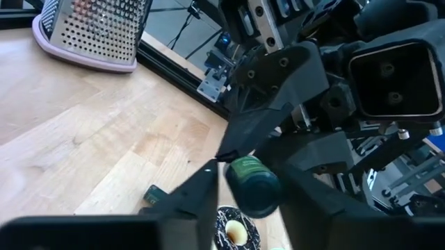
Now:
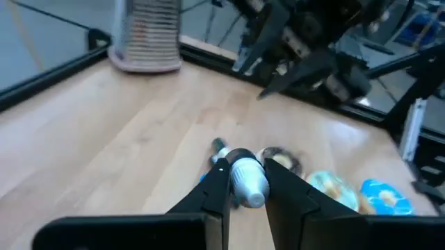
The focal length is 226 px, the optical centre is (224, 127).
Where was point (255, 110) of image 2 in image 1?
[213, 146]
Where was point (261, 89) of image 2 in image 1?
[225, 123]
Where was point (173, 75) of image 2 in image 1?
[121, 78]
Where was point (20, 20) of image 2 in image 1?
out of view
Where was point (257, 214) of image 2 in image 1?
out of view
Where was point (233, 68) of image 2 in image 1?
[198, 89]
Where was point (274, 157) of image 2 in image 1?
[229, 221]
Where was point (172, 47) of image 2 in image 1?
[129, 44]
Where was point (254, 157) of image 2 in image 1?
moved
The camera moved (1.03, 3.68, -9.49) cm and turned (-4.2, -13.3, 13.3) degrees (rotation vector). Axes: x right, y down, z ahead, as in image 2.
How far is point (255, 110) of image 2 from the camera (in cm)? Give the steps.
Match in image 1: (213, 146)
Lens distortion: small
With the camera's turn undone = (213, 146) rotated by (4.2, 13.3, -13.3) degrees = (268, 126)
Parallax in y = 126 − 110 = 16 px
Pixels from centre = 126 − 127 = -1 px
Depth = (focal length × move down − pixels from centre × move ahead) / parallax = (226 × 3.68 − (-1) × (-9.49)) / 16 = (831.68 − 9.49) / 16 = 822.19 / 16 = 51.4 cm
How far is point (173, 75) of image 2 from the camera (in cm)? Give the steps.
Match in image 1: (121, 78)
Lens distortion: small
With the camera's turn undone = (121, 78) rotated by (4.2, 13.3, -13.3) degrees = (168, 83)
Parallax in y = 83 − 75 = 8 px, too small to triangulate
Estimated depth ≈ 53.1 cm
